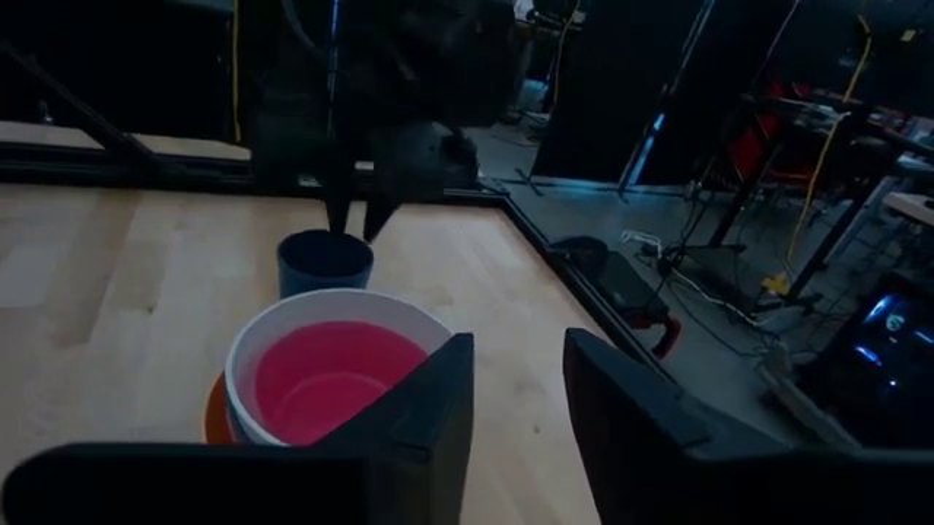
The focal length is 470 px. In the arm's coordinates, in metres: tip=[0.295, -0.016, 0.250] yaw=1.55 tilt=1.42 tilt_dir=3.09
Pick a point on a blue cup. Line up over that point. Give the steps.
Blue cup: pixel (326, 260)
Going straight down, the gripper lands: below the image
Gap right in the image ~ -0.107 m
Gap up in the image ~ 0.278 m
Image right, in the arm's axes = (cos(yaw), sin(yaw)) = (cos(1.55), sin(1.55)) = (0.021, 1.000)
Image up, in the arm's axes = (-sin(yaw), cos(yaw)) = (-1.000, 0.021)
Move = gap right * image right + gap up * image up = -0.107 * (0.021, 1.000) + 0.278 * (-1.000, 0.021) = (-0.280, -0.101) m
Target = tip + move = (0.295, -0.016) + (-0.280, -0.101) = (0.015, -0.117) m
Length of the move = sqrt((-0.280)**2 + (-0.101)**2) = 0.298 m
Already lined up (within 0.02 m)? 0.298 >= 0.02, so no
